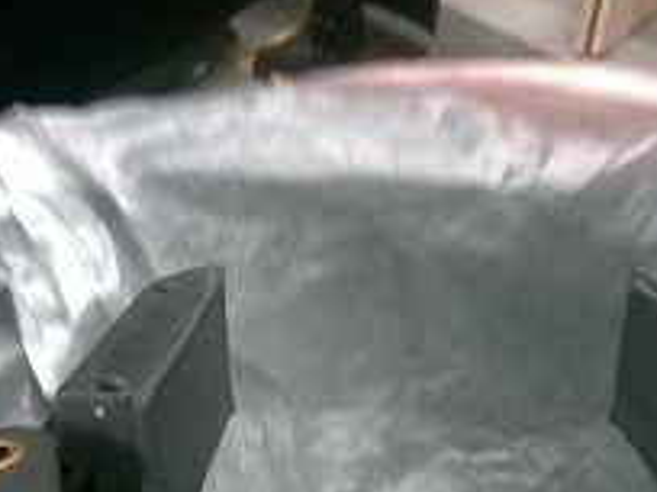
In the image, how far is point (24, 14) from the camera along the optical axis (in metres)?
0.93

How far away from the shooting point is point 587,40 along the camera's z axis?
64.62 inches

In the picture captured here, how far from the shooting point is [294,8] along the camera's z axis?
1740mm

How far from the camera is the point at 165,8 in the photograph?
1.12m

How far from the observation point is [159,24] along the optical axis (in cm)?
113.0
